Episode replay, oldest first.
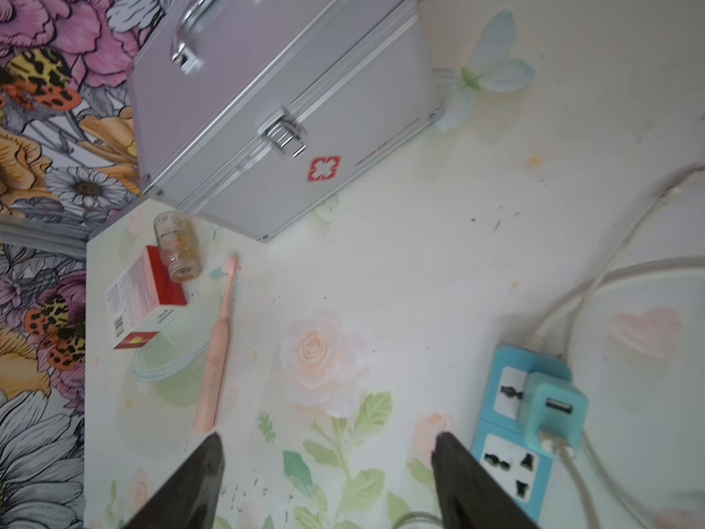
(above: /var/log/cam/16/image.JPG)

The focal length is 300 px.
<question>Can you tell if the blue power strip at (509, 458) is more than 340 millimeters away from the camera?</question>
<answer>no</answer>
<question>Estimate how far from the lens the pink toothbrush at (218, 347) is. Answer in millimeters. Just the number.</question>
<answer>381</answer>
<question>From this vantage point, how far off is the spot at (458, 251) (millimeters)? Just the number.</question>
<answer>294</answer>
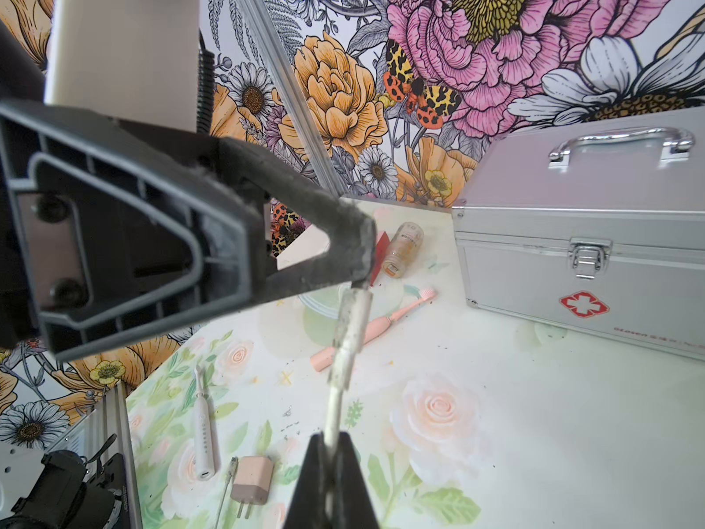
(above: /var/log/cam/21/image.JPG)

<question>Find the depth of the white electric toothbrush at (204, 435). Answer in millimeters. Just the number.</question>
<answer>436</answer>
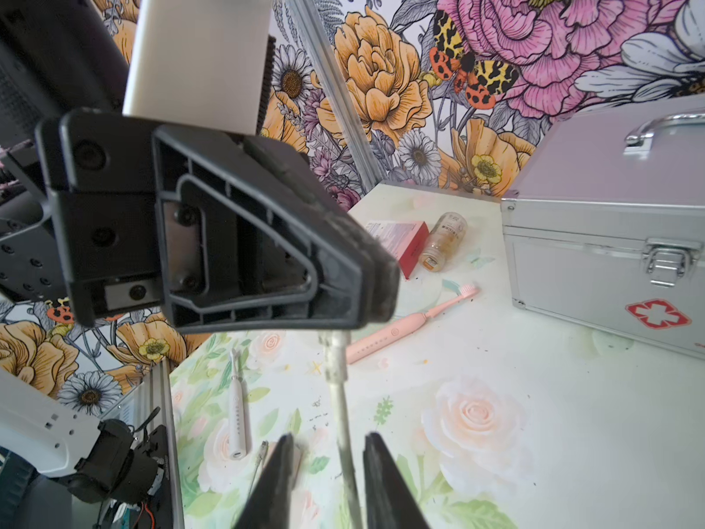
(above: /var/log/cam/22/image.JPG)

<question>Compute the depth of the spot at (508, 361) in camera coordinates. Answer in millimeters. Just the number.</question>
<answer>371</answer>
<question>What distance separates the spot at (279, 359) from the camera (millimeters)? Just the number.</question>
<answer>533</answer>
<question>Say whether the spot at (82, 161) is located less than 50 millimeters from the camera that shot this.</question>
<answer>no</answer>
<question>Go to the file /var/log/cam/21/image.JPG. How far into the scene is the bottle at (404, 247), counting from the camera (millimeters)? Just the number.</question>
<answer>532</answer>
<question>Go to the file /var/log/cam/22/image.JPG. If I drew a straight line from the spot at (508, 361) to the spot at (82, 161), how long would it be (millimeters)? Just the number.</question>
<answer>417</answer>
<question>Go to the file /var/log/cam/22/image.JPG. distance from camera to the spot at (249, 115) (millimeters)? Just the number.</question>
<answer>117</answer>
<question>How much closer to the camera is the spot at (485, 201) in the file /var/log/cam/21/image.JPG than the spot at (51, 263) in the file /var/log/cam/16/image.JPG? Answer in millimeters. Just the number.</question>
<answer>256</answer>
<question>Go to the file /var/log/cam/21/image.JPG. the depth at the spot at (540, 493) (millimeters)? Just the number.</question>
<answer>280</answer>
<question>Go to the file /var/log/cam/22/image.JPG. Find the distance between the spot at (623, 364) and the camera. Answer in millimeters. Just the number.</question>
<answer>325</answer>
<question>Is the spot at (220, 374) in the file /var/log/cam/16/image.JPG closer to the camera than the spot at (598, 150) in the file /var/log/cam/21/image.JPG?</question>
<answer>no</answer>
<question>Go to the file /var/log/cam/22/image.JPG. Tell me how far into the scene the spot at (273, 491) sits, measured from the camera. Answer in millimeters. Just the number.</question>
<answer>66</answer>
